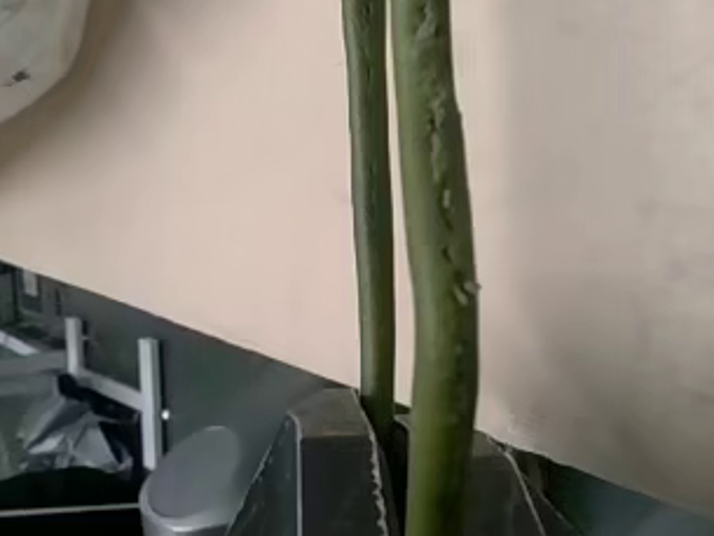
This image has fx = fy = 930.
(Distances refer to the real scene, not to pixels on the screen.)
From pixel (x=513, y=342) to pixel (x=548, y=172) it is 2.0 cm.
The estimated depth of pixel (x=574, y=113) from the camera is 10.3 cm.
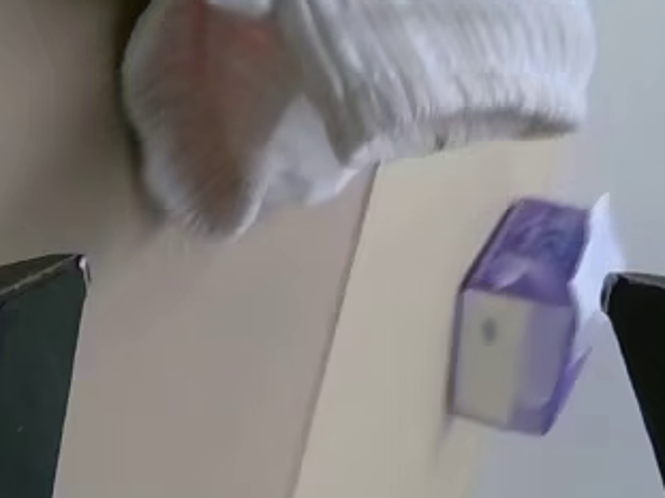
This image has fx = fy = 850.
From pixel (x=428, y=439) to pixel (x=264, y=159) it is 34.5 cm.
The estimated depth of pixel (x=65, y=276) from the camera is 9.3 cm.
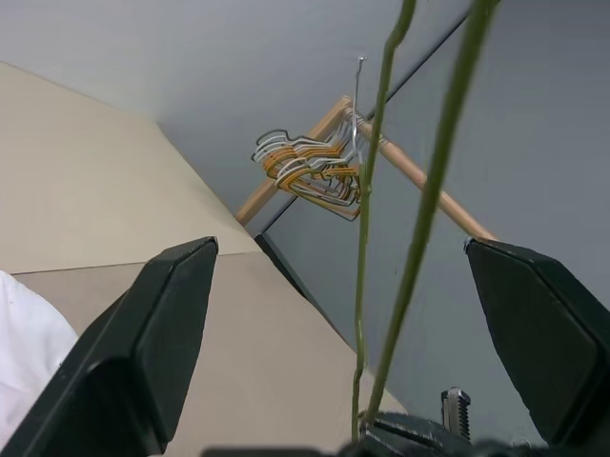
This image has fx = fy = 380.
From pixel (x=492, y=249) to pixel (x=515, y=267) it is 1.2 cm.
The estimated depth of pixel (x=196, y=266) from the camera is 8.8 cm.
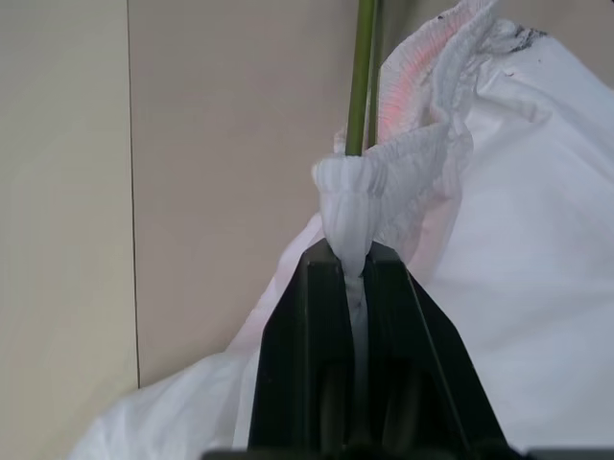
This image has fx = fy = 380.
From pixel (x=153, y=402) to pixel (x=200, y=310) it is 5.9 cm.
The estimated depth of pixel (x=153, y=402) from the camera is 21.7 cm.
